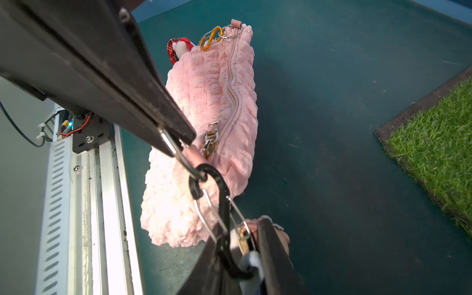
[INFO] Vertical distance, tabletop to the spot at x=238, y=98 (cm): 11.2
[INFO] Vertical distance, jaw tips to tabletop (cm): 13.8
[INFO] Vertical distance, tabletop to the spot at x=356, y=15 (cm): 0.0
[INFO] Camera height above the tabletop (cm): 24.5
